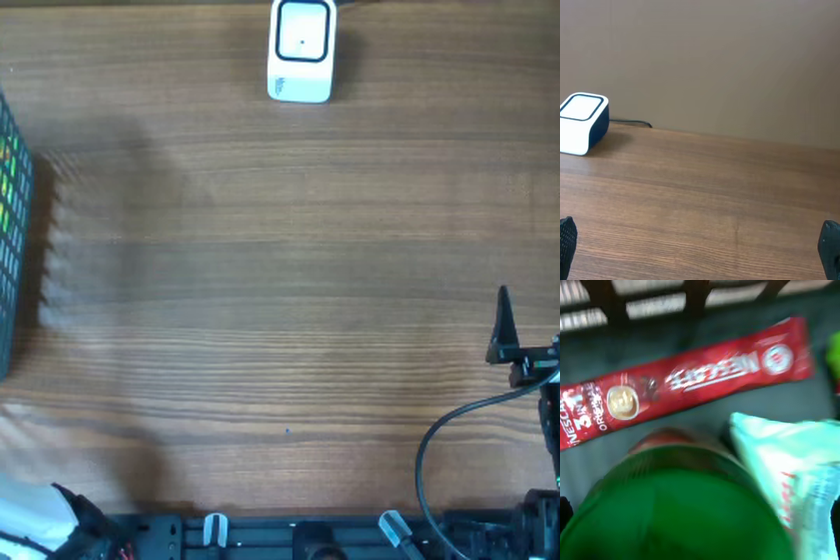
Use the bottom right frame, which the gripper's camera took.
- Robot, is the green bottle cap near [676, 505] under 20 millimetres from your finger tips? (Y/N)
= N
